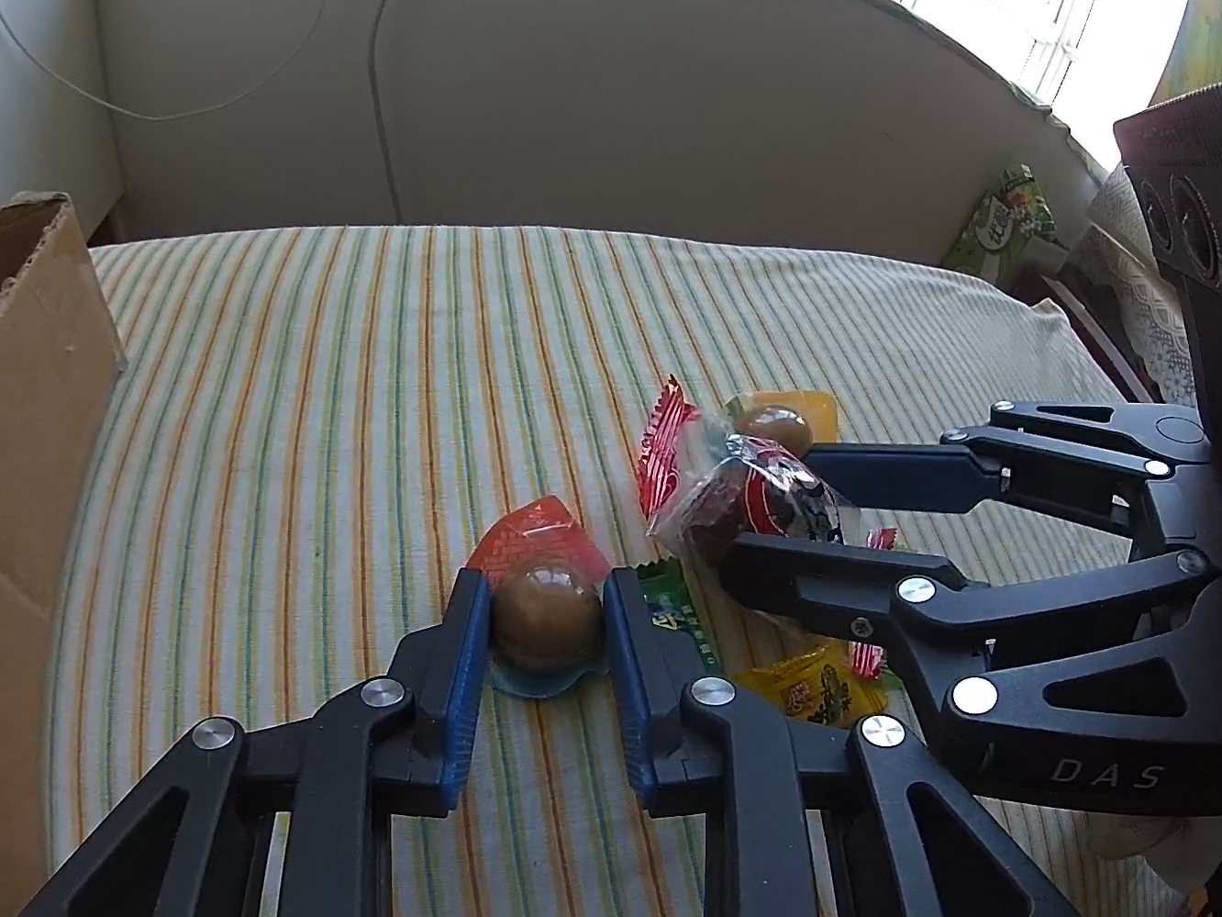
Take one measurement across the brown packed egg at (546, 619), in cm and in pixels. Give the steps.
True span ≈ 2.4 cm
Endpoints: (534, 560), (556, 668)
Span in pixels = √((556 - 534)² + (668 - 560)²) = 110 px
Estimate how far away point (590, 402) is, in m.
0.173
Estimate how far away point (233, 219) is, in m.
0.505
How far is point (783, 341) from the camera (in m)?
0.213
